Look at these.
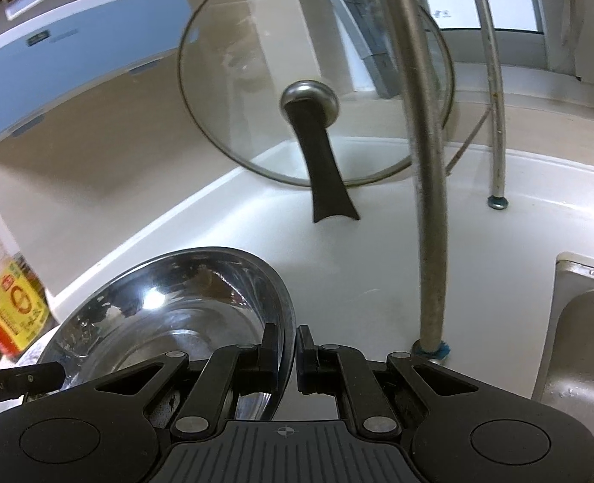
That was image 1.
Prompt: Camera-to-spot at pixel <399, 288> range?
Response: 11.1 in or so.

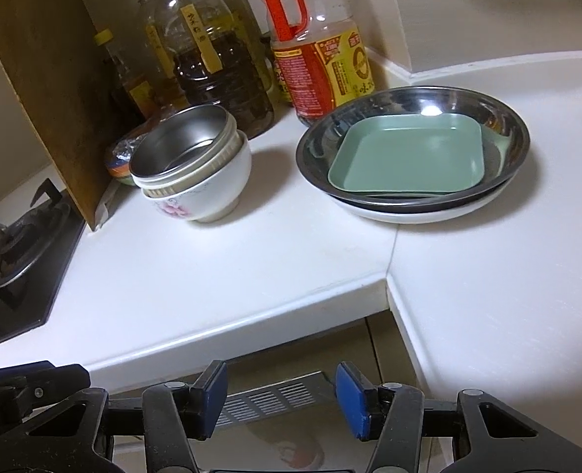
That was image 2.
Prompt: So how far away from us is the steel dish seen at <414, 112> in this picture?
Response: The camera is 14.7 in from the steel dish seen at <414, 112>.

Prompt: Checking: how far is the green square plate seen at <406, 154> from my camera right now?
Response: It's about 13.7 in away.

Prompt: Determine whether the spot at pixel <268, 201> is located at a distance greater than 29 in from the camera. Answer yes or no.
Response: No.

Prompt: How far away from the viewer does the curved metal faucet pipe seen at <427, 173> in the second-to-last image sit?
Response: Somewhere near 5.2 in.

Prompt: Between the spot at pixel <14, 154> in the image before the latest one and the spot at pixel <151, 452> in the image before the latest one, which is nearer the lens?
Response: Looks like the spot at pixel <151, 452> in the image before the latest one.

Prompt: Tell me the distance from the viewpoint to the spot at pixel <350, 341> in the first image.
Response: That's 9.8 in.

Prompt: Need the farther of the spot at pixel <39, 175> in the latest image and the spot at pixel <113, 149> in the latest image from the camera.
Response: I think the spot at pixel <39, 175> in the latest image.

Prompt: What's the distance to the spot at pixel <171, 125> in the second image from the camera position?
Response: It's roughly 15.4 in from the lens.

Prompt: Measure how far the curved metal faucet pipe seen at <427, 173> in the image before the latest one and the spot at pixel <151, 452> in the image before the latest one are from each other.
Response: Looks like 5.5 in.

